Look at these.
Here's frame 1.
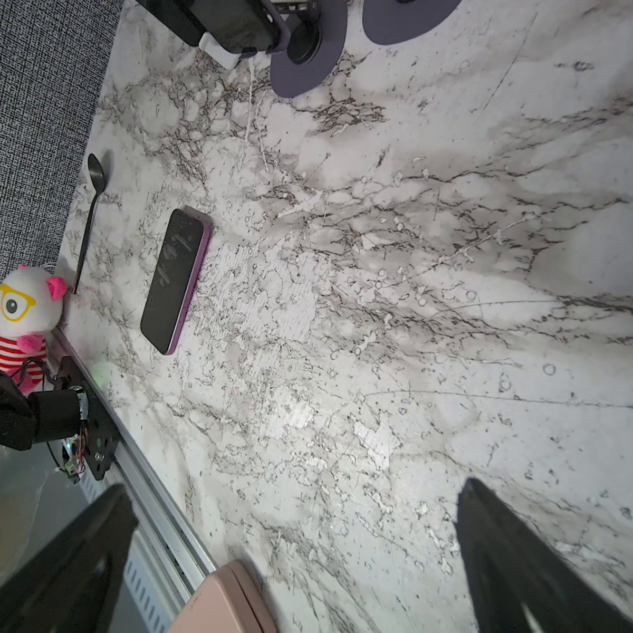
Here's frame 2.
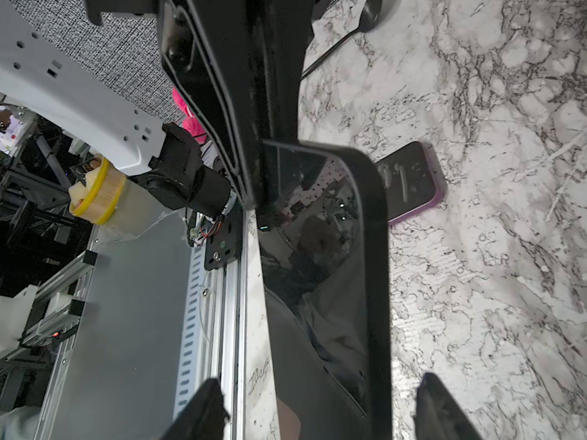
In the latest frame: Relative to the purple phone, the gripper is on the left.
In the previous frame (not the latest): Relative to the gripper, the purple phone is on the left.
